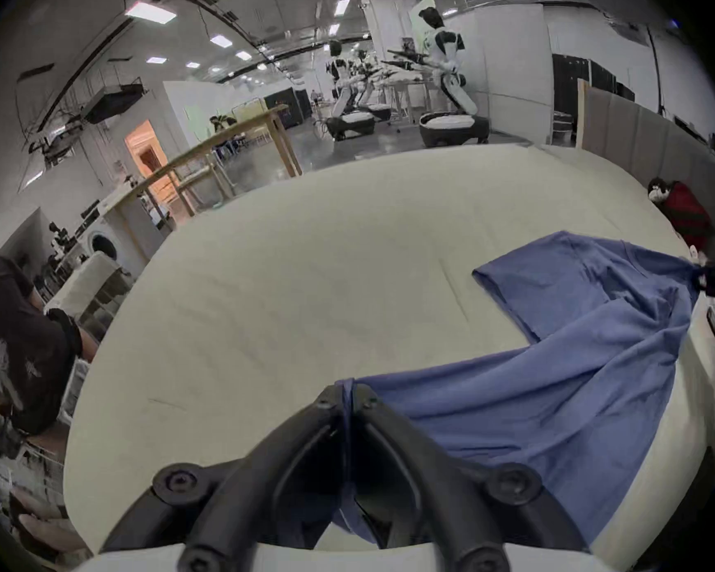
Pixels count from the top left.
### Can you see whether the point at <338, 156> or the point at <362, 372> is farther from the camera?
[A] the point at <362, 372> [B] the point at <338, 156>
B

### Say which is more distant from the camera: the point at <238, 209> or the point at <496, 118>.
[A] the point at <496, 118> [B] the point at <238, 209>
A

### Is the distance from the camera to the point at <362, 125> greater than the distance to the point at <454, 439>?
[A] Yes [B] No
A

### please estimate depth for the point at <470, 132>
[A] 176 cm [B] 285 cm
A

